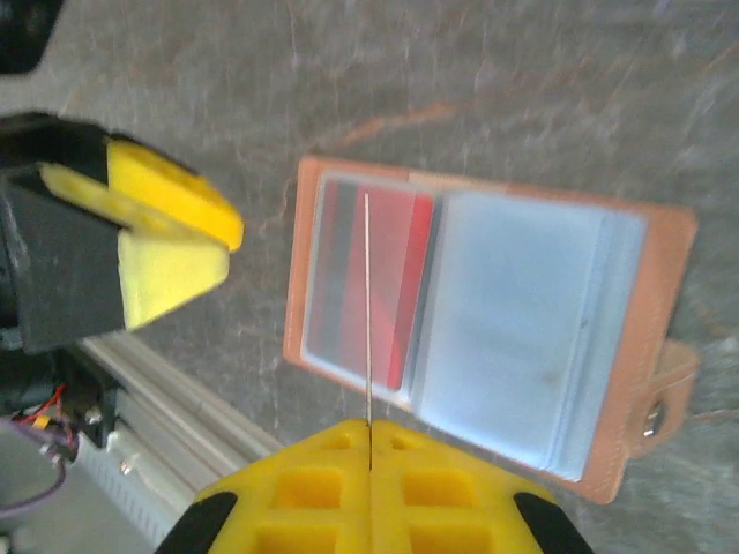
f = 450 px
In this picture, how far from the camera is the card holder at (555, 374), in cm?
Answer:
15.5
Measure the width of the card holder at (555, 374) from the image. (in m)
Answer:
0.099
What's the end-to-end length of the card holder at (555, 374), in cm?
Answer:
17.5
